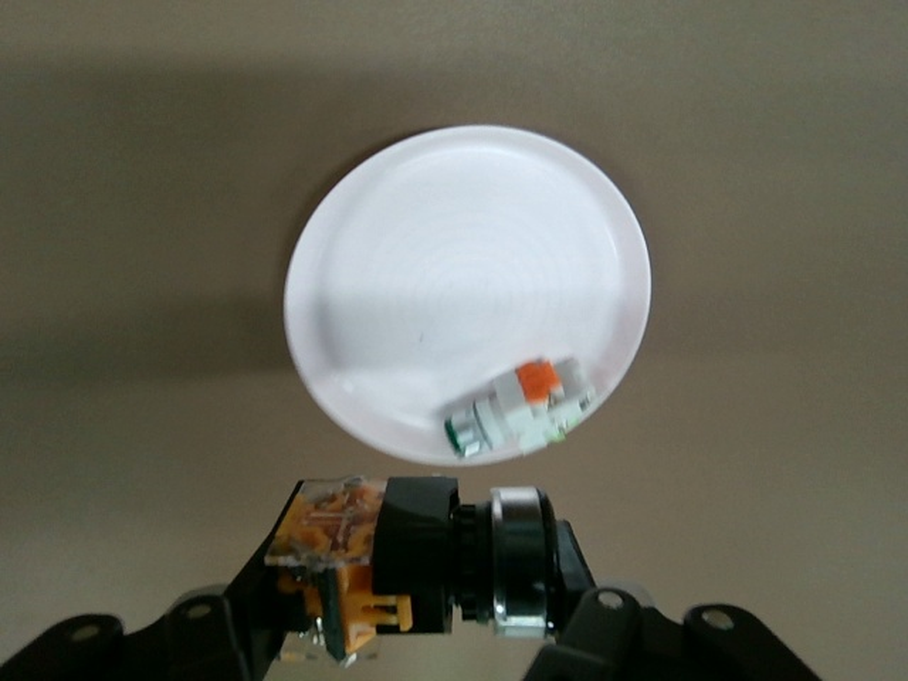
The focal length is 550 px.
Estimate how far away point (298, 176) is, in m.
0.253
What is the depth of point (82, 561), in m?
0.343
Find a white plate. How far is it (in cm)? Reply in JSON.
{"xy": [477, 251], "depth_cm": 27.6}
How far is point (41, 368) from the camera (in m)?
0.282
